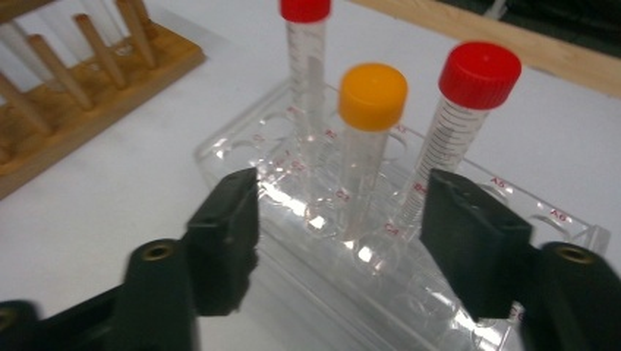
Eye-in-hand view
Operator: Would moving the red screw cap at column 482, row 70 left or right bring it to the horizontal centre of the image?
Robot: Left.
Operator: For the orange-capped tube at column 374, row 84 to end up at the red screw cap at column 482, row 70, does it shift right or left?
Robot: Right.
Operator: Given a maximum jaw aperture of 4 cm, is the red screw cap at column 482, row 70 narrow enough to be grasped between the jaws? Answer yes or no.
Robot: Yes.
